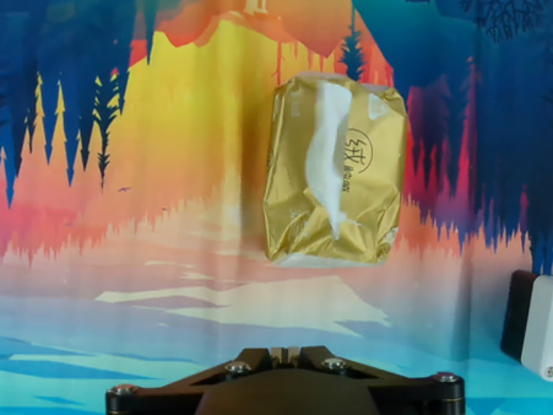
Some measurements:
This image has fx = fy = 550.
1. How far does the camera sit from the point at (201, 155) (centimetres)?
Approx. 43.6 cm.
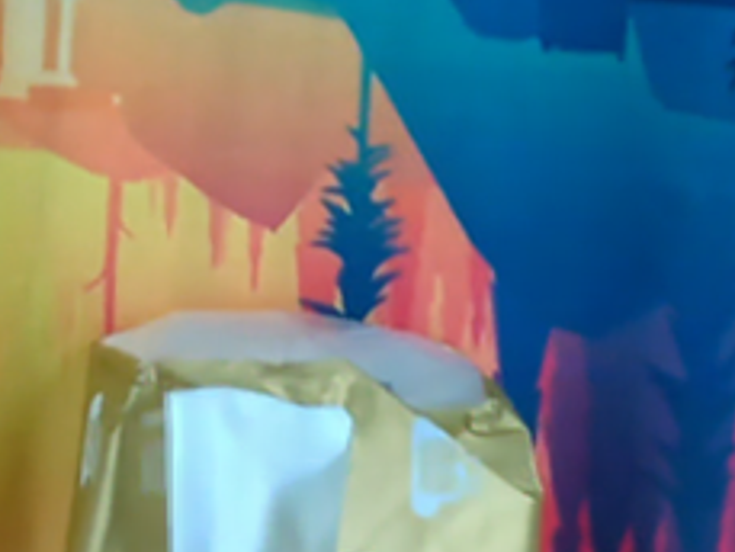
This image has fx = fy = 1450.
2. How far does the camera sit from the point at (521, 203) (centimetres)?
Approx. 35.0 cm.
